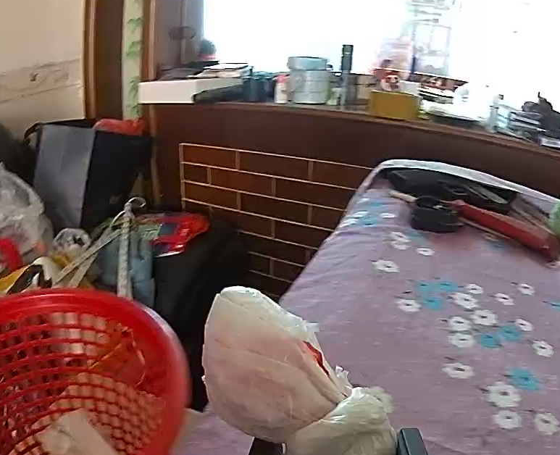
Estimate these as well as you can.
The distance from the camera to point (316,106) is 97 centimeters.
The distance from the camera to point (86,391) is 30 centimeters.
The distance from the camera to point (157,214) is 112 centimeters.
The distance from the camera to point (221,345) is 10 centimeters.
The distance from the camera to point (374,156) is 91 centimeters.
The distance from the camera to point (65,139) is 99 centimeters.
